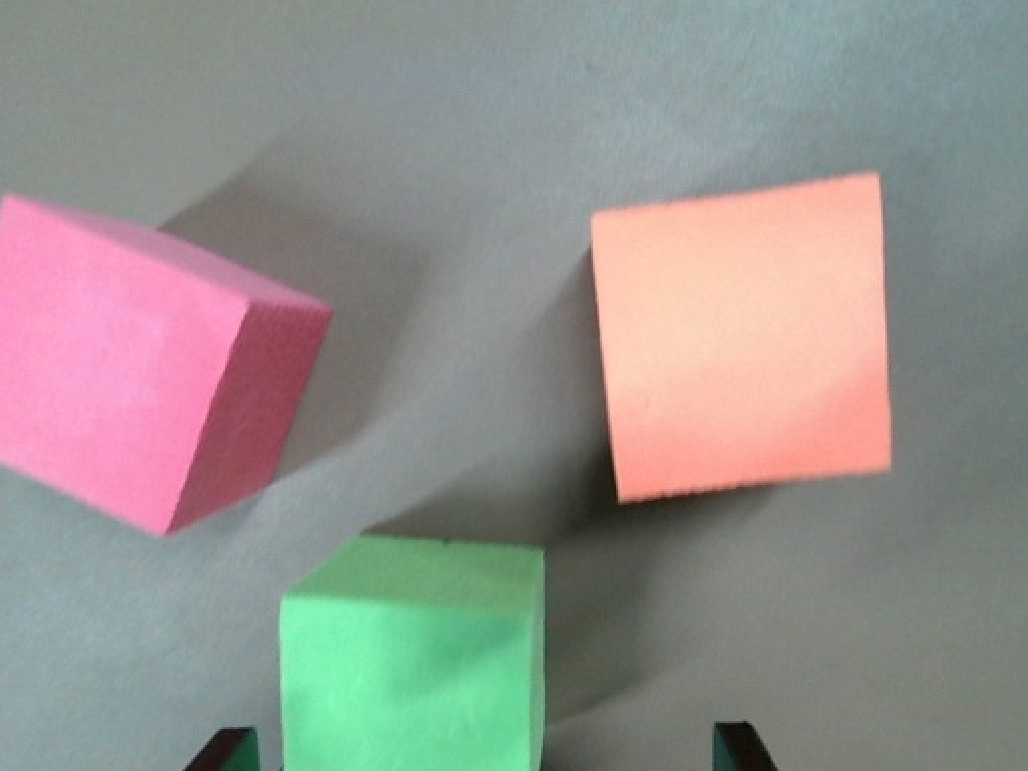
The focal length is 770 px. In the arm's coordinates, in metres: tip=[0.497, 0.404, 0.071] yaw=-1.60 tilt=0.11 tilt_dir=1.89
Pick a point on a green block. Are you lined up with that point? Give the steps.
Green block: pixel (412, 636)
Spot straight below the gripper: (498, 700)
Gap right in the picture ≈ -0.019 m
Gap up in the picture ≈ 0.015 m
Picture right, in the arm's axes = (cos(yaw), sin(yaw)) = (cos(-1.60), sin(-1.60)) = (-0.029, -1.000)
Picture up, in the arm's axes = (-sin(yaw), cos(yaw)) = (1.000, -0.029)
Move = gap right × picture right + gap up × picture up = -0.019 × (-0.029, -1.000) + 0.015 × (1.000, -0.029) = (0.016, 0.019) m
Goal = tip + move = (0.497, 0.404) + (0.016, 0.019) = (0.513, 0.423) m
Distance to move = √(0.016² + 0.019²) = 0.025 m
Lined up (within 0.02 m)? 0.025 ≥ 0.02, so no
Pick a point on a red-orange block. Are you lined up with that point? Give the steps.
Red-orange block: pixel (740, 301)
Spot straight below the gripper: (498, 700)
Gap right in the picture ≈ 0.053 m
Gap up in the picture ≈ 0.090 m
Picture right, in the arm's axes = (cos(yaw), sin(yaw)) = (cos(-1.60), sin(-1.60)) = (-0.029, -1.000)
Picture up, in the arm's axes = (-sin(yaw), cos(yaw)) = (1.000, -0.029)
Move = gap right × picture right + gap up × picture up = 0.053 × (-0.029, -1.000) + 0.090 × (1.000, -0.029) = (0.088, -0.056) m
Goal = tip + move = (0.497, 0.404) + (0.088, -0.056) = (0.585, 0.348) m
Distance to move = √(0.088² + (-0.056)²) = 0.104 m
Lined up (within 0.02 m)? 0.104 ≥ 0.02, so no
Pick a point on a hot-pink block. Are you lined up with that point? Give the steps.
Hot-pink block: pixel (134, 370)
Spot straight below the gripper: (498, 700)
Gap right in the picture ≈ -0.080 m
Gap up in the picture ≈ 0.077 m
Picture right, in the arm's axes = (cos(yaw), sin(yaw)) = (cos(-1.60), sin(-1.60)) = (-0.029, -1.000)
Picture up, in the arm's axes = (-sin(yaw), cos(yaw)) = (1.000, -0.029)
Move = gap right × picture right + gap up × picture up = -0.080 × (-0.029, -1.000) + 0.077 × (1.000, -0.029) = (0.079, 0.078) m
Goal = tip + move = (0.497, 0.404) + (0.079, 0.078) = (0.576, 0.482) m
Distance to move = √(0.079² + 0.078²) = 0.111 m
Lined up (within 0.02 m)? 0.111 ≥ 0.02, so no
